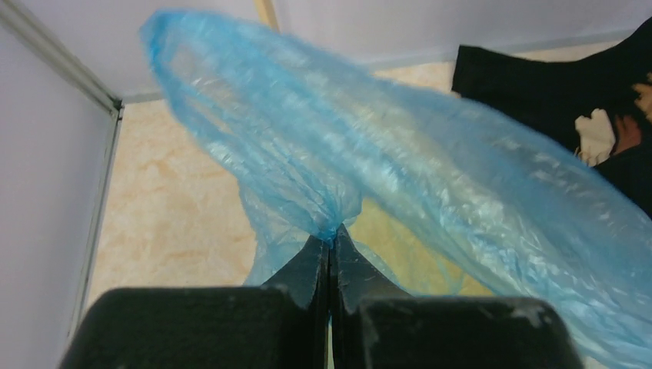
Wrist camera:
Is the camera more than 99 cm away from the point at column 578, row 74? no
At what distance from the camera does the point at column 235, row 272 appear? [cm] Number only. 51.8
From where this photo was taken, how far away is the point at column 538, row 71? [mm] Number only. 601
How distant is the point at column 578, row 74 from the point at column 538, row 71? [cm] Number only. 6.4
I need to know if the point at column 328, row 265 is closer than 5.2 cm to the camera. no
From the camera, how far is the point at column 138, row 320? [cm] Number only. 3.1
